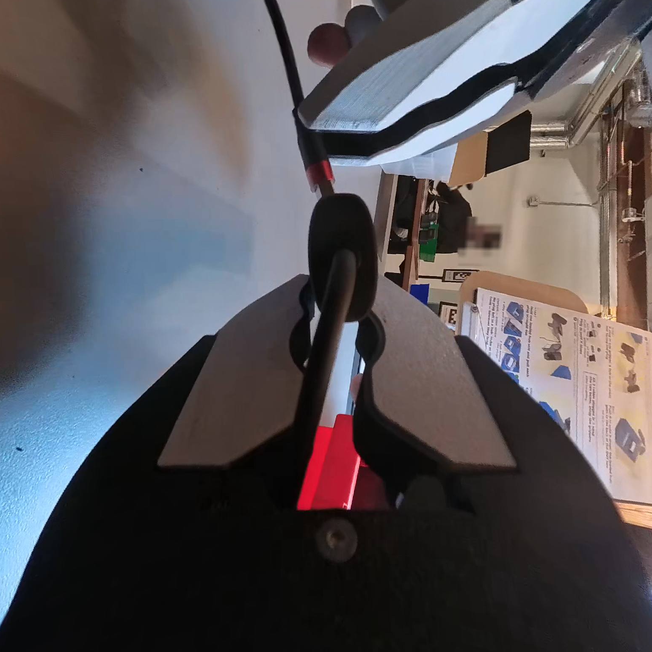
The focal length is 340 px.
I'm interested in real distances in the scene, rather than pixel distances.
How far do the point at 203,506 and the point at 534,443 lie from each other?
6.2 centimetres

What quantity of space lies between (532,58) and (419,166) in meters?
0.36

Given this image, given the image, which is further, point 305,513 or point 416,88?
point 416,88

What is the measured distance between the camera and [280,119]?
0.18 metres

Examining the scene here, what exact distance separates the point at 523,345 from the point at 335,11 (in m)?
0.51

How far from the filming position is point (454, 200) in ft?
8.31

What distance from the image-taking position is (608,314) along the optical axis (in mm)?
4077

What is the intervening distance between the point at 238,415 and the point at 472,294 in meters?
0.54

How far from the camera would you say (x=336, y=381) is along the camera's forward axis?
0.40 m

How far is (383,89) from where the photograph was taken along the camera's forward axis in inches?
3.33

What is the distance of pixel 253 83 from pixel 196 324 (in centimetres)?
11.6

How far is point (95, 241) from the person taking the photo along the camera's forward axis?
0.10 meters

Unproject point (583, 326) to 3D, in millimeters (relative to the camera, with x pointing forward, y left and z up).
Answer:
(562, -434, 3)

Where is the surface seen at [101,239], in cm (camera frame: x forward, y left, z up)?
(9.6, 6.3, 2.5)

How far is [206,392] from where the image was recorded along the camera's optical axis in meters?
0.08

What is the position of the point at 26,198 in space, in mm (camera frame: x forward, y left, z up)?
(78, 68, 30)

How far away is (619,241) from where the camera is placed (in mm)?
3360

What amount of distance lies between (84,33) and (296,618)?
0.13m

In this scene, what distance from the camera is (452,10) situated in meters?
0.07
